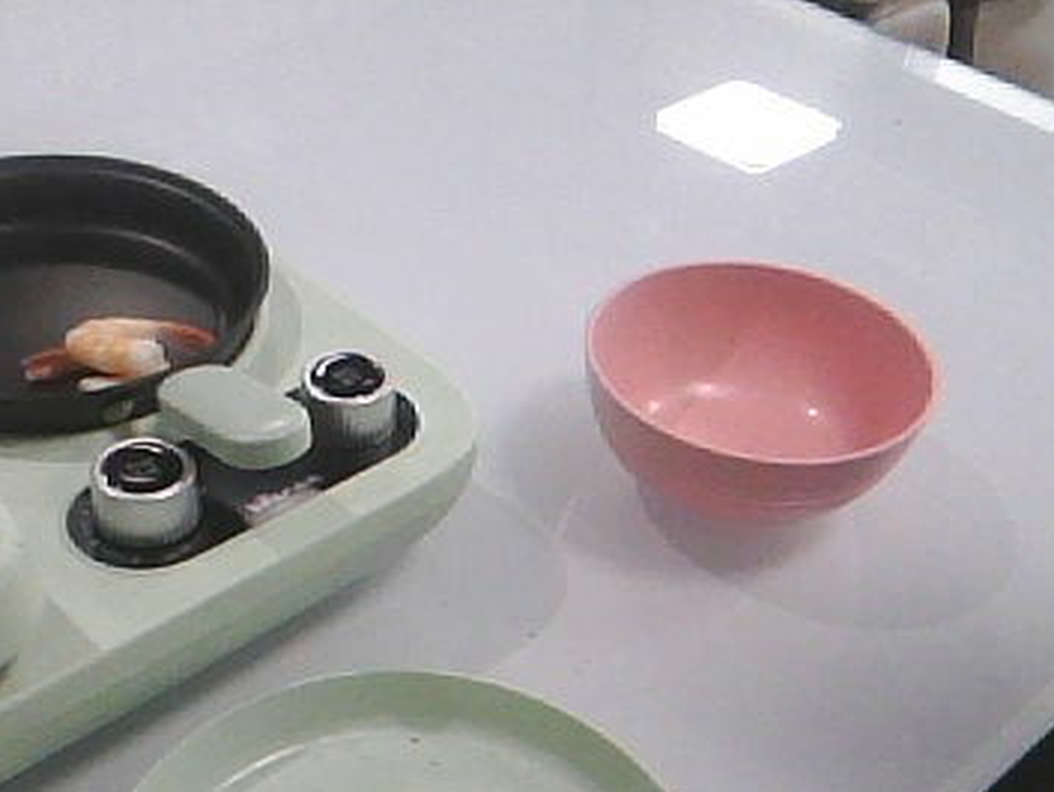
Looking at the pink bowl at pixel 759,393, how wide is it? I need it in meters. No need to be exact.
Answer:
That'd be about 0.13 m.
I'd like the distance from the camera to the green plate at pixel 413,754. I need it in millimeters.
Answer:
Close to 484 mm.
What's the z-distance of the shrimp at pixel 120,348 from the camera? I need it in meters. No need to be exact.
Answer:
It's 0.52 m away.
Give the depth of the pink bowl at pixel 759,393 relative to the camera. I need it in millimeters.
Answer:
The depth is 614 mm.
